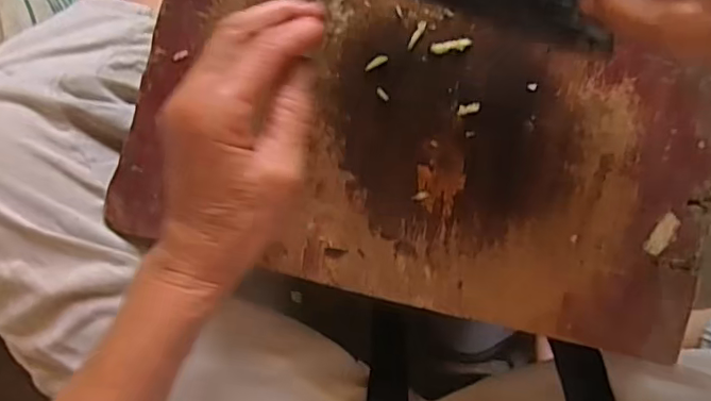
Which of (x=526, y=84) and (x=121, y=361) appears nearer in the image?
(x=121, y=361)

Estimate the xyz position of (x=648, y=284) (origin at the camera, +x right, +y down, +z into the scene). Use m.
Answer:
(0.178, 0.051, 0.364)

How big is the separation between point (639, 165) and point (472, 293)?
4.99 inches

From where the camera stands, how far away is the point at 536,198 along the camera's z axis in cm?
36.6

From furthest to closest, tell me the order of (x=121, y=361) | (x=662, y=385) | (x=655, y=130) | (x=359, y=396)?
(x=359, y=396) → (x=662, y=385) → (x=655, y=130) → (x=121, y=361)

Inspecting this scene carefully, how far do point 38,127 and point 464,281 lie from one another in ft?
0.953

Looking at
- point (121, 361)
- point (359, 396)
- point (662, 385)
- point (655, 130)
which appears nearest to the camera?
point (121, 361)

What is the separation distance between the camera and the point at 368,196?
14.76 inches

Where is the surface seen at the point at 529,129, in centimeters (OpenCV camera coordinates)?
(10.6, -4.4, 35.9)

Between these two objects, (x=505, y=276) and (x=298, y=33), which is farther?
(x=505, y=276)

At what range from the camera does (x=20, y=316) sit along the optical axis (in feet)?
1.224

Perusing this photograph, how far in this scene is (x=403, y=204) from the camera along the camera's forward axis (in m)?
0.374

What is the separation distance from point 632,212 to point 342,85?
0.631 ft

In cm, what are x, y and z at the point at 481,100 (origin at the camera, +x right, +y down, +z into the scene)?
(7.7, -6.1, 35.9)

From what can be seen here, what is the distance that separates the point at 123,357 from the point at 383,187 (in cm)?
17.7

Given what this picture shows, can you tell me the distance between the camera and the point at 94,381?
276mm

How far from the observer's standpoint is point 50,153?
379 mm

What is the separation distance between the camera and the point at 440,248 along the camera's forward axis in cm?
37.5

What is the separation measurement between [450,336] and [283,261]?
367 millimetres

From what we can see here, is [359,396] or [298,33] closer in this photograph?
[298,33]

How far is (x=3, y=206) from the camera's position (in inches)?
14.06

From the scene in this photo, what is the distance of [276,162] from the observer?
0.919 feet
